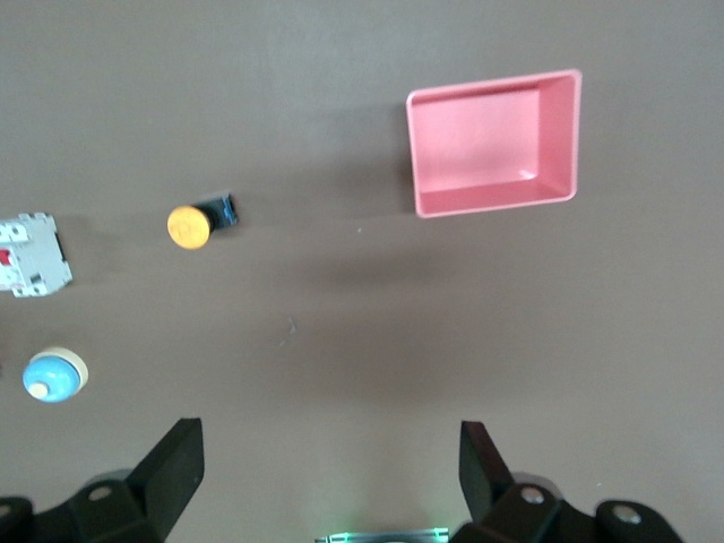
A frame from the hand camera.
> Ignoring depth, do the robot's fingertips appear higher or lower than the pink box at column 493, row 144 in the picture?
Lower.
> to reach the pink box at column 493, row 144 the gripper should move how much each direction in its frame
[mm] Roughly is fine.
145 mm right, then 157 mm up, then 299 mm forward.
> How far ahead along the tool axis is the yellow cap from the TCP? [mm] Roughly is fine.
241 mm.
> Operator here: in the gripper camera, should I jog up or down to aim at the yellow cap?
Up.
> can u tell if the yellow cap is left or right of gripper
Left.
